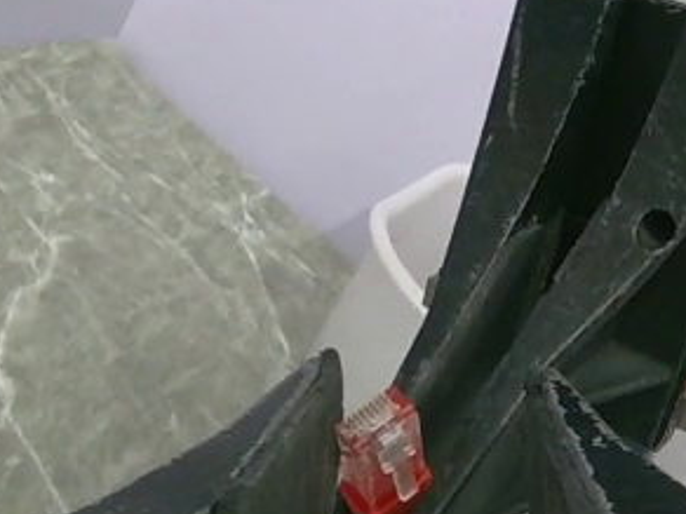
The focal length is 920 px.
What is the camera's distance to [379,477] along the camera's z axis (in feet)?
0.48

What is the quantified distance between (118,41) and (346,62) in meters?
0.24

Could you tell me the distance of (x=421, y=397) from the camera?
17.2 centimetres

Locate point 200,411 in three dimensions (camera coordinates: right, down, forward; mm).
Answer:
(-90, 101, 613)

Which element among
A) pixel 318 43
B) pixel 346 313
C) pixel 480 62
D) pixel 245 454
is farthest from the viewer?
pixel 318 43

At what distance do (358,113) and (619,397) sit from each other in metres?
0.67

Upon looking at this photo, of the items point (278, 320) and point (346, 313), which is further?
point (278, 320)

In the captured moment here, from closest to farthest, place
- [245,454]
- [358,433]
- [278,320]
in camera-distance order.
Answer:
[245,454], [358,433], [278,320]

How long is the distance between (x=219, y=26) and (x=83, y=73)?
0.13 m

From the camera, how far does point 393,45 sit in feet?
2.66

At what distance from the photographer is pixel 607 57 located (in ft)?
0.63

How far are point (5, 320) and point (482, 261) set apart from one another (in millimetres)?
464

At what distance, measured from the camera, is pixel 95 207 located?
0.71 meters

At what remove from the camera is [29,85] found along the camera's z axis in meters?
0.79

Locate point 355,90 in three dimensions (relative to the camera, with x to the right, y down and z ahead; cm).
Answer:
(1.4, -15.0, 83.9)

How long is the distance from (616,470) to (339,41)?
2.529ft

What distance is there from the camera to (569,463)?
0.10m

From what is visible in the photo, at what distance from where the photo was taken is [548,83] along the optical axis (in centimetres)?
18.9

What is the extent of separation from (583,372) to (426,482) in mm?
48

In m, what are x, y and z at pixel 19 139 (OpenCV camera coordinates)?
(-0.238, -0.087, 0.726)

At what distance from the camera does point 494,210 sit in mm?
188

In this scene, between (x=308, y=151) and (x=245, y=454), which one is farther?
(x=308, y=151)
